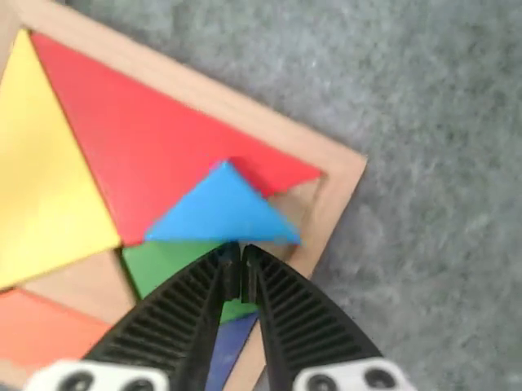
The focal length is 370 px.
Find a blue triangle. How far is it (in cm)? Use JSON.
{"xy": [223, 208], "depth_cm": 11.8}
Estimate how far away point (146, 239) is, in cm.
12.2
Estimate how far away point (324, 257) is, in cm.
13.7
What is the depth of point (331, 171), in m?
0.122
